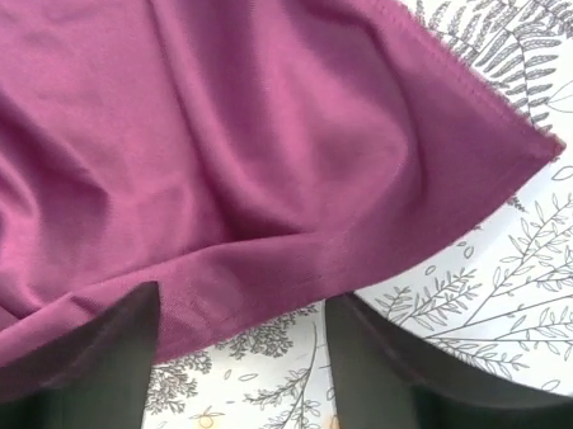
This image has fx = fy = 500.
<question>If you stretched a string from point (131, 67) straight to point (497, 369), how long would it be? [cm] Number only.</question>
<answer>20.2</answer>
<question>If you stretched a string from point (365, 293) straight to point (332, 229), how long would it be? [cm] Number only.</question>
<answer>3.6</answer>
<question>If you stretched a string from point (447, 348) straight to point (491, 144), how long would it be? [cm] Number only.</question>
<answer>8.8</answer>
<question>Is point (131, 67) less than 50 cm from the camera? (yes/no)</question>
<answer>Yes</answer>
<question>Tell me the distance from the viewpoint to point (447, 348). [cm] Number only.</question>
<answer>21.8</answer>
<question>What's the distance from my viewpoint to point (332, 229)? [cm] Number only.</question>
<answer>20.1</answer>
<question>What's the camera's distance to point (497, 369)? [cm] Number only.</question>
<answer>21.8</answer>
